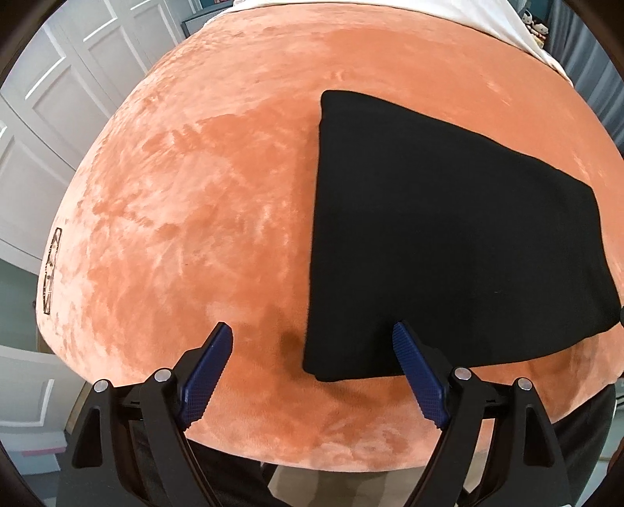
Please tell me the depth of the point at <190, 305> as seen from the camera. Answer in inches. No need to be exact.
7
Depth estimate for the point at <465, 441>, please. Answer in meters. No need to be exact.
0.04
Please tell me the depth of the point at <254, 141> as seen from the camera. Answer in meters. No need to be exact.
0.22
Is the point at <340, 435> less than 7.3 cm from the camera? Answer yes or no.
No
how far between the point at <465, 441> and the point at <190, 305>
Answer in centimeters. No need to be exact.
19
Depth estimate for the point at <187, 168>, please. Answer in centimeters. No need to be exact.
22
